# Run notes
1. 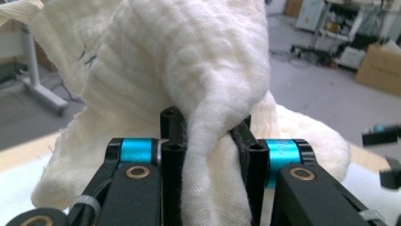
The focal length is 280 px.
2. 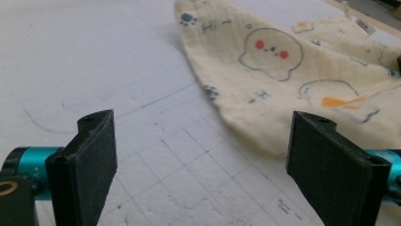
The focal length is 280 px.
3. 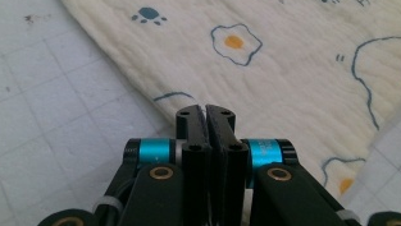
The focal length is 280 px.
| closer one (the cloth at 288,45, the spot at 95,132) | the spot at 95,132 |
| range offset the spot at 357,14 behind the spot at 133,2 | 0.031 metres |
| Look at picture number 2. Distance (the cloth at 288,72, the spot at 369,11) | 2.945 metres |
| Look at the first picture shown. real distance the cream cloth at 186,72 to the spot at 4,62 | 2.548 metres |
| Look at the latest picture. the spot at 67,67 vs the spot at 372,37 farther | the spot at 372,37 |
